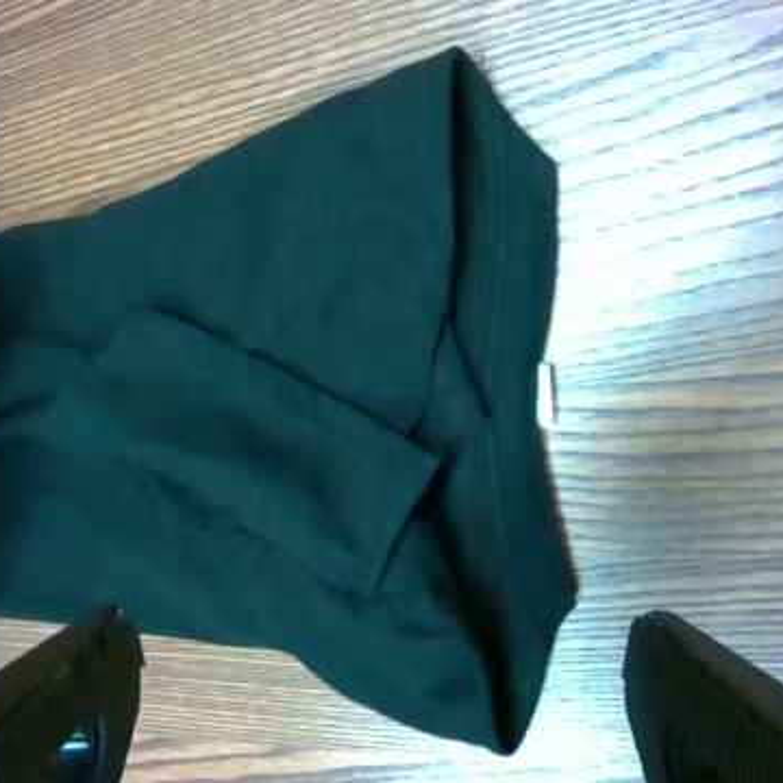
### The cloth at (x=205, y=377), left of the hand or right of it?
Left

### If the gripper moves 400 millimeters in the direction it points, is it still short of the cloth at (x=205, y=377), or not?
No

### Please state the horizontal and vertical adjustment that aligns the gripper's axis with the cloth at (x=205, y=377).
79 millimeters to the left, then 54 millimeters down

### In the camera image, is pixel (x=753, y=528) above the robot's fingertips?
Yes

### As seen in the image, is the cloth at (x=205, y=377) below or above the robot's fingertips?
Above

